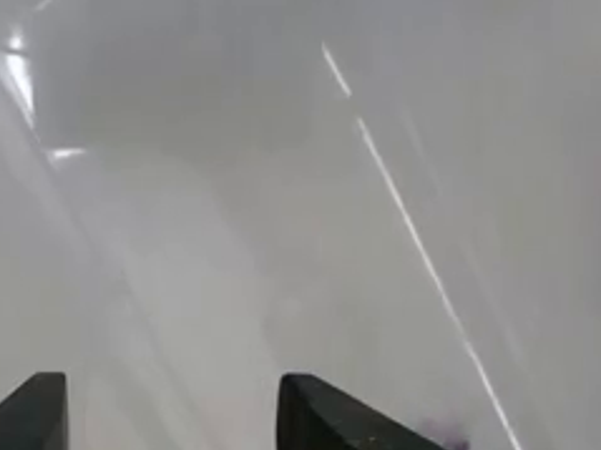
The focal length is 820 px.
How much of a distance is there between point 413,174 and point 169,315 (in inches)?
4.01

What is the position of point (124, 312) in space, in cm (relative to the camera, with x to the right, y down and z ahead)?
(-6.7, 3.3, 30.4)

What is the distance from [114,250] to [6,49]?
8.2 centimetres

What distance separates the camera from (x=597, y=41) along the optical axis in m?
0.311

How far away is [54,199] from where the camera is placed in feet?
0.951

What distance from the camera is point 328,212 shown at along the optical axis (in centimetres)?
30.8

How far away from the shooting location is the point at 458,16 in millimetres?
301

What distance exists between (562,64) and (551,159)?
0.108 ft

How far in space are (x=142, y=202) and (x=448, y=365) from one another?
0.133m

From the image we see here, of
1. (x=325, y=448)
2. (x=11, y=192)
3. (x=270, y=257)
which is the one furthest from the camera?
(x=270, y=257)

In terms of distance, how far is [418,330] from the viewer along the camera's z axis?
32.5cm

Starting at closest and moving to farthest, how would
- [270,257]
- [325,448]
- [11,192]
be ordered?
1. [325,448]
2. [11,192]
3. [270,257]

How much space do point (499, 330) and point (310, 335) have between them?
0.232 ft

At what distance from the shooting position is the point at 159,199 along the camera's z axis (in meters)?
0.297

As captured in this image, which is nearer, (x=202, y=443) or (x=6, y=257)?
(x=6, y=257)

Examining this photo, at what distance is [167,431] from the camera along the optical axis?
1.042ft

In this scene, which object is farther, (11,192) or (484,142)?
(484,142)

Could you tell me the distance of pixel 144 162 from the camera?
0.293m

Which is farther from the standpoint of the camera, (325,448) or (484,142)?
(484,142)

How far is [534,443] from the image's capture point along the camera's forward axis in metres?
0.344

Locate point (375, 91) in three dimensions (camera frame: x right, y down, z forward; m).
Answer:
(0.024, -0.046, 0.302)

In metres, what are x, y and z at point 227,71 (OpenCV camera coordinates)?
(-0.026, -0.053, 0.291)

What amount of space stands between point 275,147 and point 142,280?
6.9 centimetres
